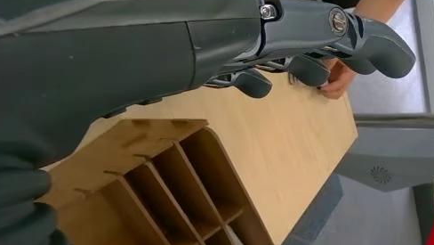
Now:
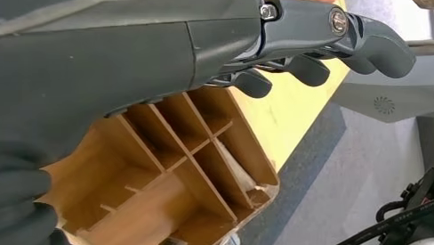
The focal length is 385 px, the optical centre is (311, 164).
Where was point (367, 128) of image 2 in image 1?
[364, 194]
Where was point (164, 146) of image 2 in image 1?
[177, 231]
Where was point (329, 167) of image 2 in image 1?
[326, 232]
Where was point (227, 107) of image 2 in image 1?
[238, 196]
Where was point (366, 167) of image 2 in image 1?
[363, 233]
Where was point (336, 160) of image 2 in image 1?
[333, 225]
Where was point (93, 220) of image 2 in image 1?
out of view
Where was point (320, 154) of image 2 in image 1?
[317, 219]
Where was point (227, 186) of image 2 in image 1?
out of view
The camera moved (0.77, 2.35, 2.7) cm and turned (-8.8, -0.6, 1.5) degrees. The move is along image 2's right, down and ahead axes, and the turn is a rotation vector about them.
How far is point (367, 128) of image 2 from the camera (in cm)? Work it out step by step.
In image 1: (364, 194)
Lens distortion: small
Without the rotation = (364, 194) rotated by (8.8, 0.6, -1.5) degrees = (368, 133)
Disparity in y = 133 - 128 = 5 px, too small to triangulate
Depth by eye ≈ 224.8 cm
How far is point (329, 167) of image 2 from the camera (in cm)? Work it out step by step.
In image 1: (326, 232)
Lens distortion: small
Without the rotation = (326, 232) rotated by (8.8, 0.6, -1.5) degrees = (331, 172)
Disparity in y = 172 - 167 = 5 px, too small to triangulate
Depth by eye ≈ 190.9 cm
